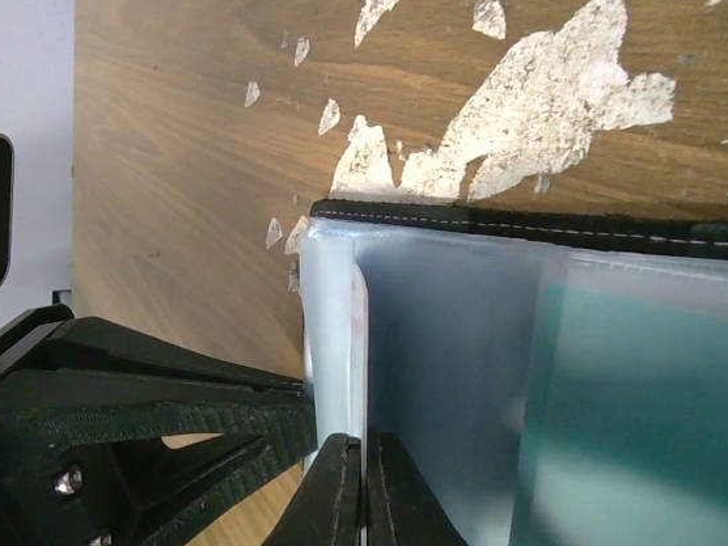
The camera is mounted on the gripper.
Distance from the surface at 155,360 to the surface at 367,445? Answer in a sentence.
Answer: The vector from the surface at 367,445 to the surface at 155,360 has a length of 3.2 in.
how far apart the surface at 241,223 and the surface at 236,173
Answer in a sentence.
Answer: The distance separating the surface at 241,223 and the surface at 236,173 is roughly 0.8 in.
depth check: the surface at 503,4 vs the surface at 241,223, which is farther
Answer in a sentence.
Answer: Of the two, the surface at 503,4 and the surface at 241,223, the farther is the surface at 241,223.
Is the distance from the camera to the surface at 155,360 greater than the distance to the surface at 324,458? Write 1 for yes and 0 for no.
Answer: 1
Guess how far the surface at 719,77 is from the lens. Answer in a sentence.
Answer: In camera coordinates, the surface at 719,77 has a depth of 2.9 in.
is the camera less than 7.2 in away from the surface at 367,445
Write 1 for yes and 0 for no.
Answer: 1
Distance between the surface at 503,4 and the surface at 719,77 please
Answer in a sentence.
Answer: The distance from the surface at 503,4 to the surface at 719,77 is 1.7 in.
